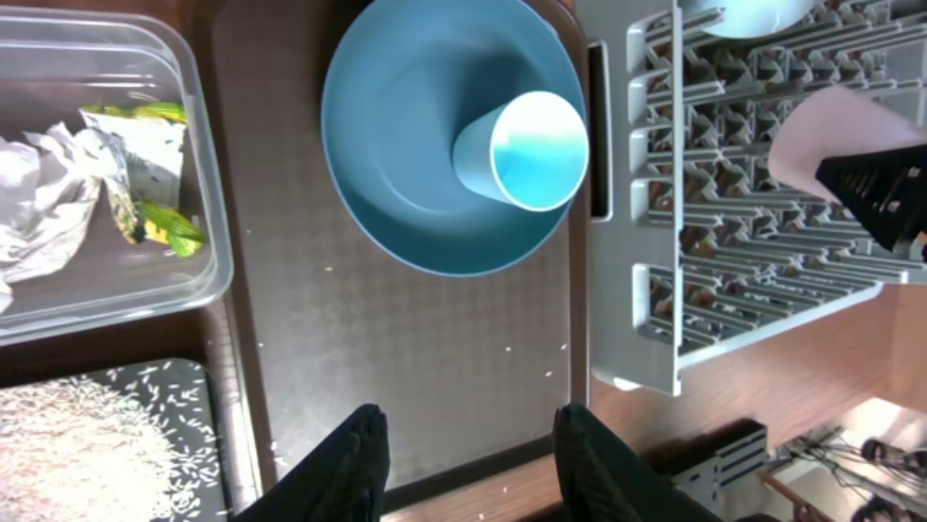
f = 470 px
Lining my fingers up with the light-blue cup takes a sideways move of 4.2 cm right.
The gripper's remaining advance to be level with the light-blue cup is 28.0 cm.
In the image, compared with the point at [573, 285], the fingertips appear lower.
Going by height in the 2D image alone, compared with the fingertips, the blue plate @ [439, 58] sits higher.
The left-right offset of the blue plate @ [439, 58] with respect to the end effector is 2.1 cm left.
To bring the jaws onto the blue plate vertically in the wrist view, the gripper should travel 5.4 cm up.
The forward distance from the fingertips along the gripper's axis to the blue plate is 31.6 cm.
